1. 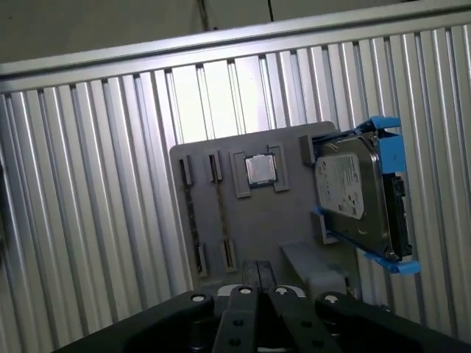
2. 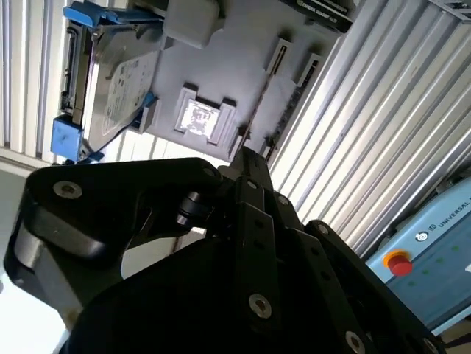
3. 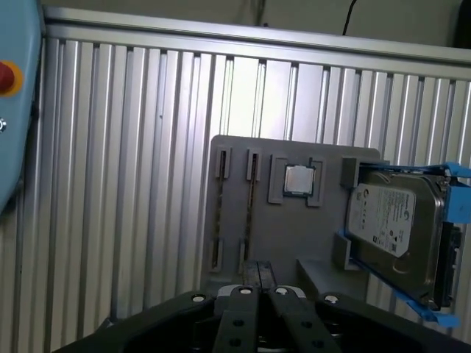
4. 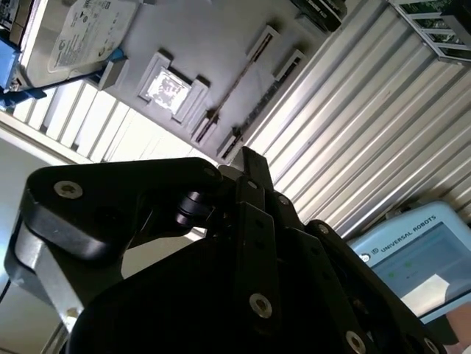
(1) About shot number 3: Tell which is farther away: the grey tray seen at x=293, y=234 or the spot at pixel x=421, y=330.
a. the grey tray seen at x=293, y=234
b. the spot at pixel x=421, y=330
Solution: a.
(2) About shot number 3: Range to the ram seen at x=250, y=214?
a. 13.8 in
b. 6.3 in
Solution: a.
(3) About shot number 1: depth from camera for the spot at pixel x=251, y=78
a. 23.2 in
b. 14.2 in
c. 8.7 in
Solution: b.
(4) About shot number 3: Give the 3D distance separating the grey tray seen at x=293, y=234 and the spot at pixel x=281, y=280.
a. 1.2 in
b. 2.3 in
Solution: b.
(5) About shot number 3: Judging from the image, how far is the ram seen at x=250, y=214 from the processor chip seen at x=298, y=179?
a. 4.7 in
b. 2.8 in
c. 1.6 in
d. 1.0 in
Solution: b.
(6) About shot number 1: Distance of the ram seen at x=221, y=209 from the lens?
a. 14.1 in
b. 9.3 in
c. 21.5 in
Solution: a.
